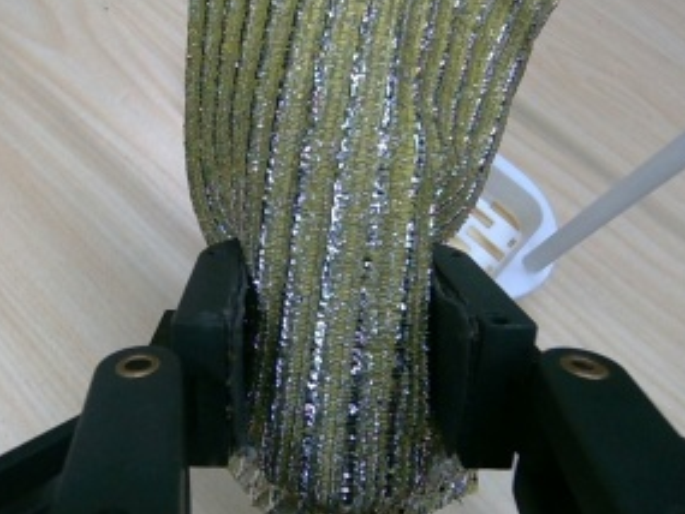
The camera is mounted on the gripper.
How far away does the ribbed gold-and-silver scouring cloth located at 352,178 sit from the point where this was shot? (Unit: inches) 3.1
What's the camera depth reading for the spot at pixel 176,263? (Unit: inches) 7.7
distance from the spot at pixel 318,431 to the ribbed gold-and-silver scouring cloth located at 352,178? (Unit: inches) 1.5
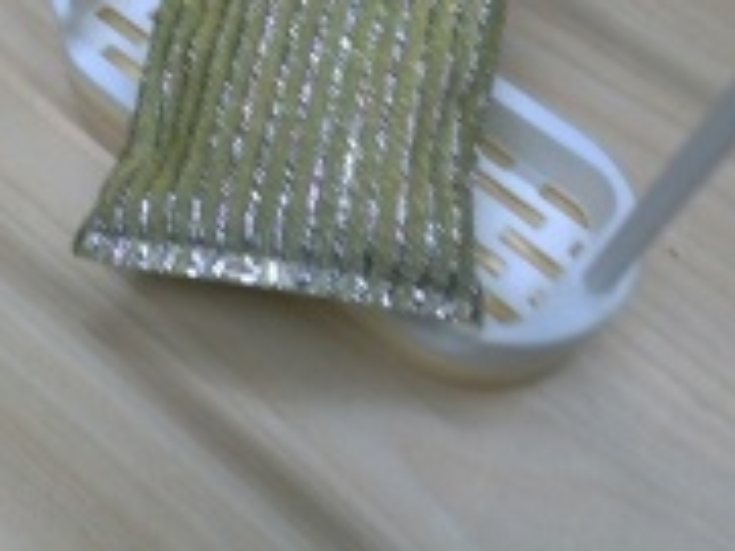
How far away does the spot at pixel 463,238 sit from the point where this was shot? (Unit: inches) 7.9
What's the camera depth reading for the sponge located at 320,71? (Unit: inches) 8.2
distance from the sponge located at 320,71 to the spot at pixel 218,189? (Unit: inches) 1.5
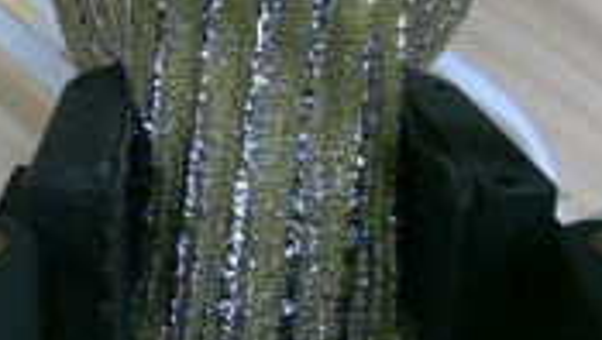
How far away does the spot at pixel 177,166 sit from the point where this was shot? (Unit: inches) 3.3
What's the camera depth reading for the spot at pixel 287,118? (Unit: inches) 3.2
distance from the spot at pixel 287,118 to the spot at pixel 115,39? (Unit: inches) 1.1
